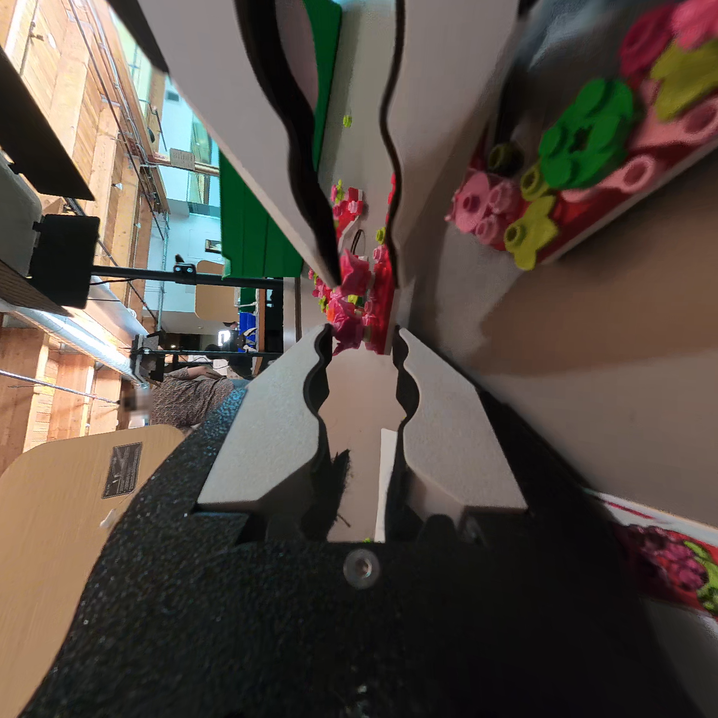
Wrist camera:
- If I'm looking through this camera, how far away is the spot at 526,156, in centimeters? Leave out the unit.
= 8.9
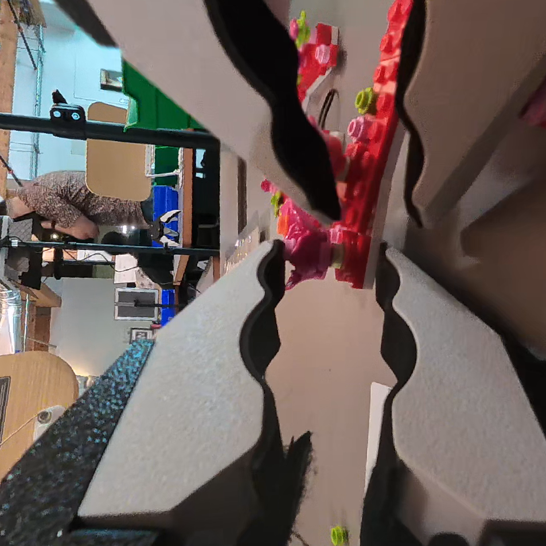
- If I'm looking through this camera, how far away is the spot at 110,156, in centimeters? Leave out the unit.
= 185.1
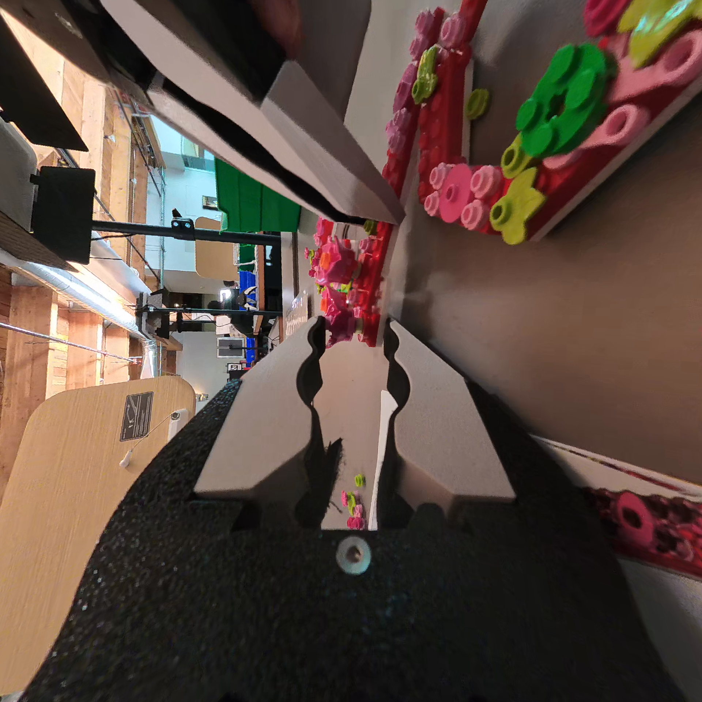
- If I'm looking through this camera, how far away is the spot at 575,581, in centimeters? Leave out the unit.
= 5.0
